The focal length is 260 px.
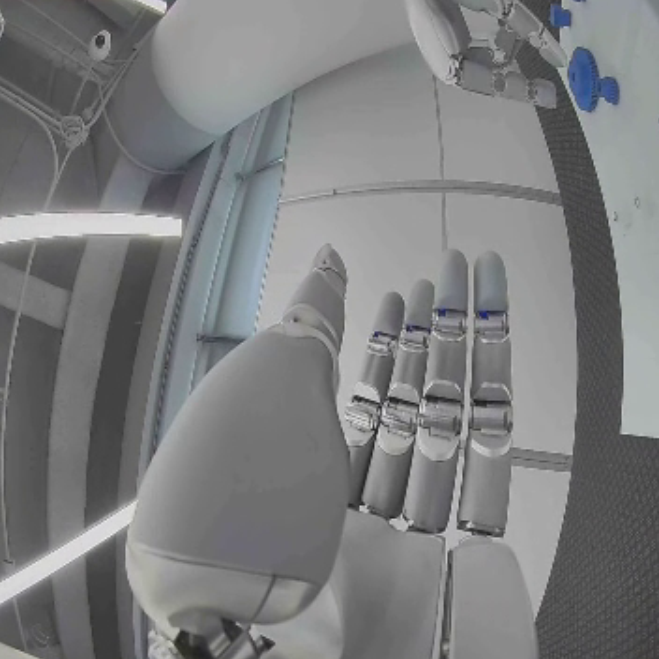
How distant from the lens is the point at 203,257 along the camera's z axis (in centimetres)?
183.4

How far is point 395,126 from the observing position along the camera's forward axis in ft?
3.683

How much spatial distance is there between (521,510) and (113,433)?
235.1 cm

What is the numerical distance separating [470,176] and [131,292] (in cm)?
229.2

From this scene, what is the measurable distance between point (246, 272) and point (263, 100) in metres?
0.974

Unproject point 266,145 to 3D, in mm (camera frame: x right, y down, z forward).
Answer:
(-536, -1331, 2025)

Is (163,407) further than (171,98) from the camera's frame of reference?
Yes

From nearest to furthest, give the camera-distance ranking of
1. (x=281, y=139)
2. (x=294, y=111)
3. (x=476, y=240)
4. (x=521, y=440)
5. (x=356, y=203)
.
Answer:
(x=521, y=440) < (x=476, y=240) < (x=356, y=203) < (x=294, y=111) < (x=281, y=139)

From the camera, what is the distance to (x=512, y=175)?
0.869 metres

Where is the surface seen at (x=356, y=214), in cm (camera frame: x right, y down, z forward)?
(12.5, -42.0, 111.7)

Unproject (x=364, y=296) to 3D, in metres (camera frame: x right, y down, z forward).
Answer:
(0.140, -0.107, 1.033)

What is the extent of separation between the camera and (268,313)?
1182 millimetres

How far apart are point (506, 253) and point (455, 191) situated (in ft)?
0.970

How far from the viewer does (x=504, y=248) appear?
0.849 meters

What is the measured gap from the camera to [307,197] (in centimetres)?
124.2

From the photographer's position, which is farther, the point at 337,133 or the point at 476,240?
the point at 337,133

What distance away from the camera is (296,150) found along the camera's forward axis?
1.345 metres

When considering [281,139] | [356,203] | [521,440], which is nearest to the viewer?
[521,440]

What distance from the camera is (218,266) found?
196.1cm

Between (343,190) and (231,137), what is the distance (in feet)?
4.920

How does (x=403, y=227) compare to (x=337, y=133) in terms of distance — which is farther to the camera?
(x=337, y=133)

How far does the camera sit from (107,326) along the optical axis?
145.7 cm

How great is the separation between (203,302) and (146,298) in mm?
505
